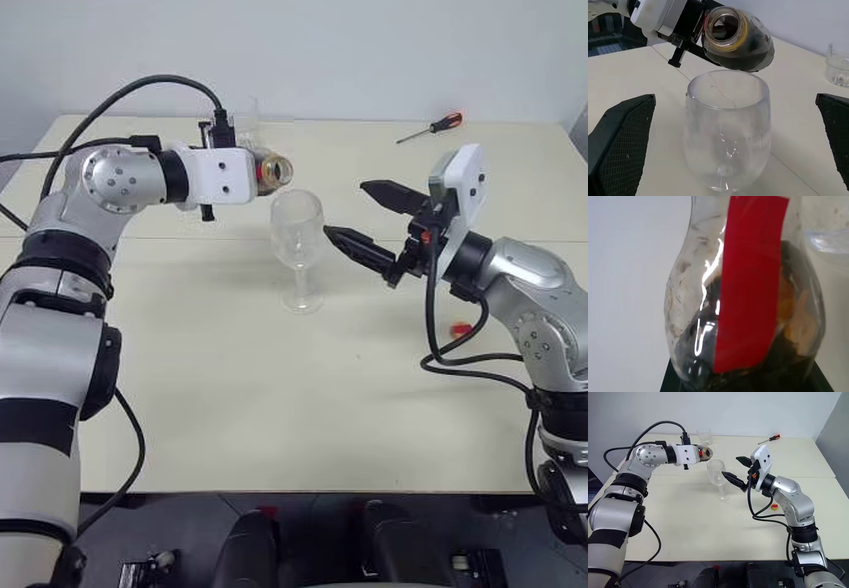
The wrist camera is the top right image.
Q1. What is the distance between the camera and the surface at (816, 49) in metres? Just the number.
A1. 0.739

Q2. What is the distance between the camera and the bottle @ (734, 43) in metres? Just the number.
A2. 0.165

Q3. What is the distance between the camera and the surface at (605, 160) in metres? Just the number.
A3. 0.062

Q4. What is the distance between the camera and the surface at (603, 10) in metres? Just the number.
A4. 0.255

Q5. What is the distance between the camera and the surface at (835, 132) in metres? Just the number.
A5. 0.092

Q6. What is the distance between the camera and the surface at (609, 140) in metres? Just the number.
A6. 0.065

Q7. If I'm looking through this camera, how far away is the surface at (681, 78) in metres? Just the number.
A7. 0.564

